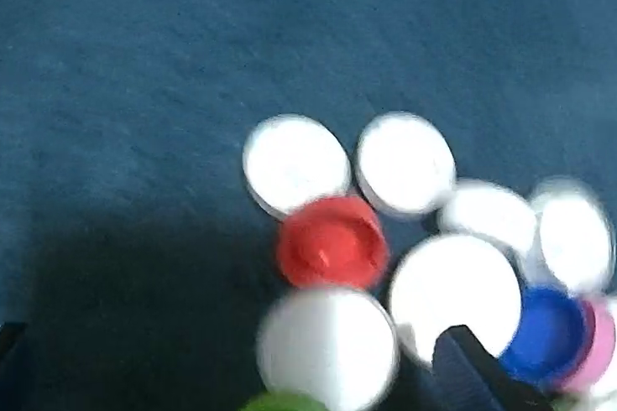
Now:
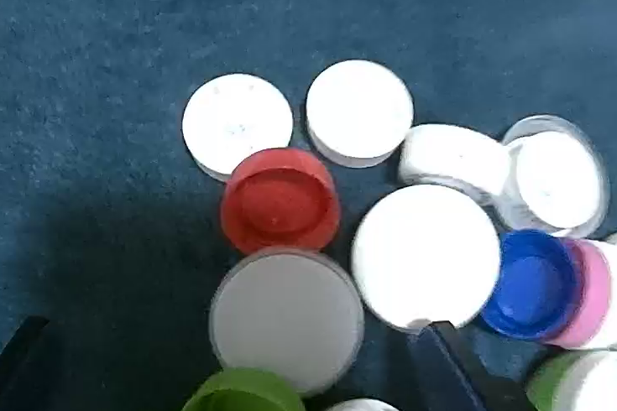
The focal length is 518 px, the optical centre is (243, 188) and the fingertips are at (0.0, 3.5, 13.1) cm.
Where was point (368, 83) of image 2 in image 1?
[414, 136]
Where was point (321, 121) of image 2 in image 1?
[370, 169]
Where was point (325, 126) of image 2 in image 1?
[373, 174]
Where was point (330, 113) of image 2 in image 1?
[378, 162]
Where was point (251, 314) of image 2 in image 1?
[297, 343]
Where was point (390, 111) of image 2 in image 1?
[433, 166]
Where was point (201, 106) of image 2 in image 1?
[263, 145]
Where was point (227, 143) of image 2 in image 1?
[285, 184]
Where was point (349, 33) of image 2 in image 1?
[399, 87]
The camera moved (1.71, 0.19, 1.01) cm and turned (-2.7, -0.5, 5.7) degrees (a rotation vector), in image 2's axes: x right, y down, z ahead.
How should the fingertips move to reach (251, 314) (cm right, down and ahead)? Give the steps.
Same point in image 1: (297, 343)
Lens distortion: small
Without the rotation = (297, 343) rotated by (2.7, 0.5, -5.7) degrees = (315, 311)
Disparity in x = 315 - 251 = 64 px
Pixels from centre = 315 - 243 = 72 px
Depth = (focal length × move right - pixels from centre × move ahead) / disparity = (518 × 1.71 - 72 × 1.01) / 64 = (885.78 - 72.72) / 64 = 813.06 / 64 = 12.7 cm
Right of the camera = (x - centre x) × depth / focal length = (251 - 243) × 12.7 / 518 = 0.2 cm
Down from the camera = (y - centre y) × depth / focal length = (314 - 188) × 12.7 / 518 = 3.1 cm
Offset = (right, down, depth) - fingertips = (0.2, 3.1, 12.7) - (0.0, 3.5, 13.1) = (0.2, -0.4, -0.4) cm
Between the fingers? yes
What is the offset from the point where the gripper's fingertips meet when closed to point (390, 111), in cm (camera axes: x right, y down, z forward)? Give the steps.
Same point in image 1: (433, 166)
Lens distortion: too large to triangulate
Estimated depth ≈ 13.8 cm
Right of the camera ≈ 4.1 cm
Down from the camera ≈ -2.1 cm
Offset = (right, down, depth) - fingertips = (4.1, -2.1, 13.8) - (0.0, 3.5, 13.1) = (4.1, -5.6, 0.7) cm
Between the fingers? no
